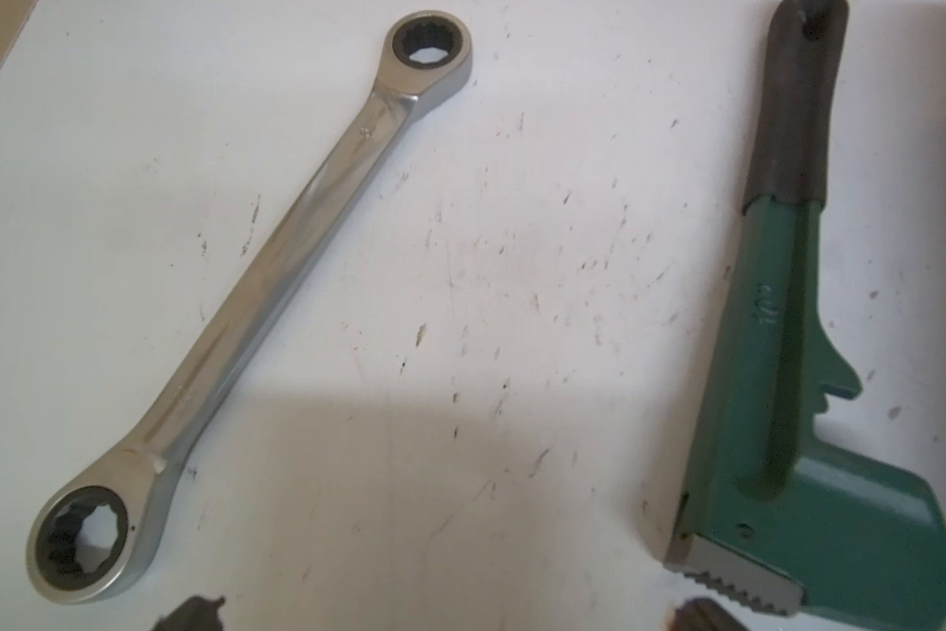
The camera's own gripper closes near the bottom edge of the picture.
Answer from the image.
Prompt: I'm aiming for the green pipe wrench at pixel 785,373: left or right from here?
(a) right
(b) left
Response: (a)

Prompt: fingers to the chrome ratchet wrench at pixel 253,301 how far
(a) 18.2 cm
(b) 11.7 cm
(c) 7.5 cm
Response: (b)

Prompt: How much approach distance remains between the fingertips and the green pipe wrench at pixel 785,373?
(a) 3.7 cm
(b) 5.6 cm
Response: (b)

